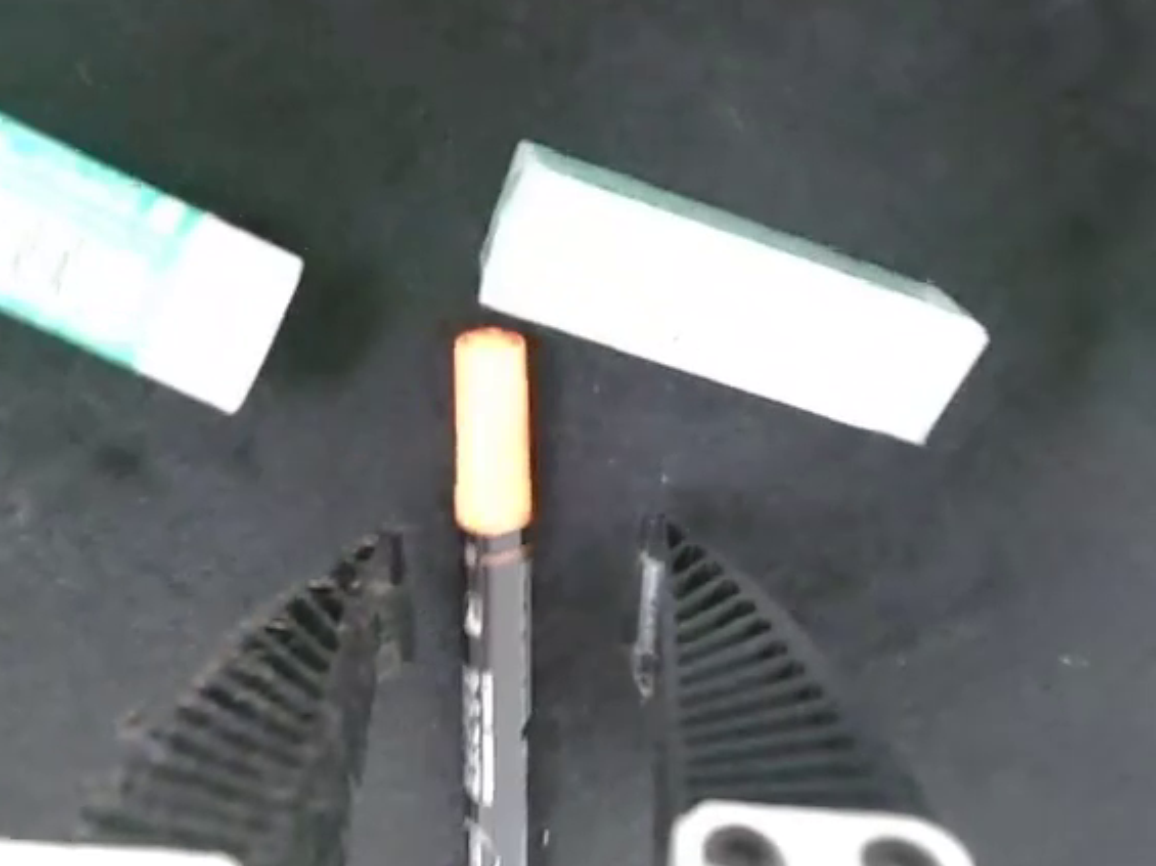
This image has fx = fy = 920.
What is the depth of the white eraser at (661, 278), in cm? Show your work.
Real span ≈ 6.0 cm
Edges: (494, 219), (958, 385)
Span in pixels = √((958 − 494)² + (385 − 219)²) = 493 px
Distance from the camera = focal length × real span / span in pixels = 920 × 6.0 / 493 = 11.2 cm
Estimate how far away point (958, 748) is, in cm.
15.2
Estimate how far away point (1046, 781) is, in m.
0.155
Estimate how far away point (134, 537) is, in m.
0.135
